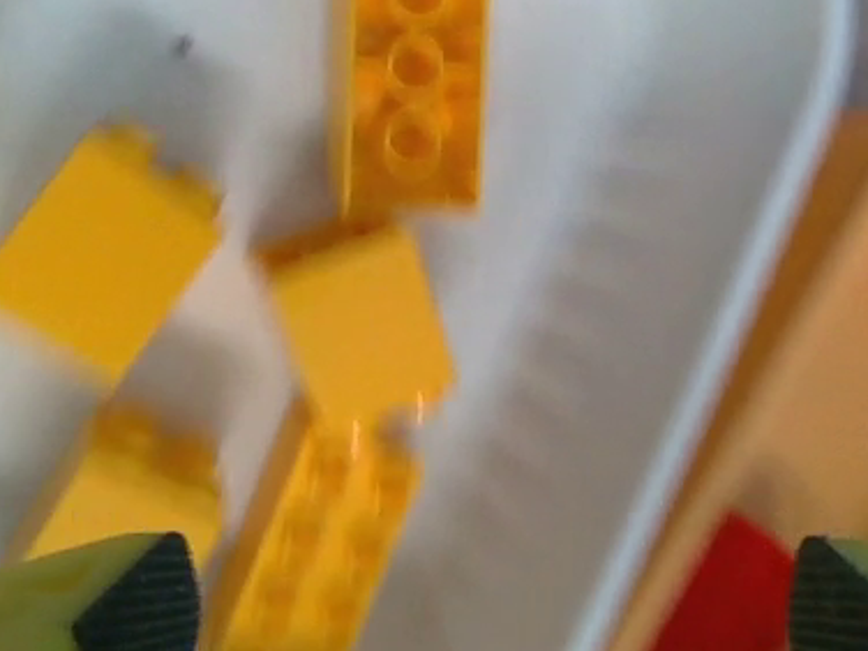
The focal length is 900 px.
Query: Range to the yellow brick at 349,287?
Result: 18.7 centimeters
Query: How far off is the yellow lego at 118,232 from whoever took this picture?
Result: 16.7 centimeters
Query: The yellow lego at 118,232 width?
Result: 3.1 centimeters
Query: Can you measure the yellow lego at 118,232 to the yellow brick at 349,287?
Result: 4.6 centimeters
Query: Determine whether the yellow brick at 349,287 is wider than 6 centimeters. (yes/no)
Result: No
